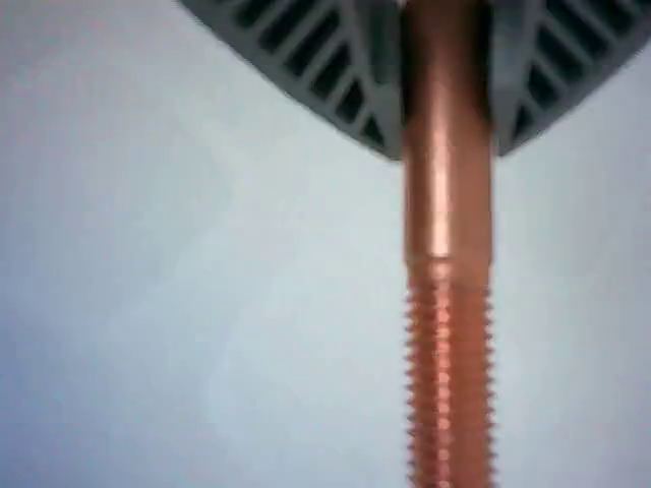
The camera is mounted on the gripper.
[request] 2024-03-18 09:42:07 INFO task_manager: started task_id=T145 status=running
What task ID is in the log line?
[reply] T145
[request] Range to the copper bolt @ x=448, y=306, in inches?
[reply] 3.3
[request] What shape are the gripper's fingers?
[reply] They are wedge-shaped, tapering to a tip, with slanted ribs inside.
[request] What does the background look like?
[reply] Plain, pale bluish-grey
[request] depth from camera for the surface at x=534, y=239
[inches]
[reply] 7.9
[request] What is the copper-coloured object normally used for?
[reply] Fastening parts together
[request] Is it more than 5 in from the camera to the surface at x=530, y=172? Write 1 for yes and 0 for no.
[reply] 1
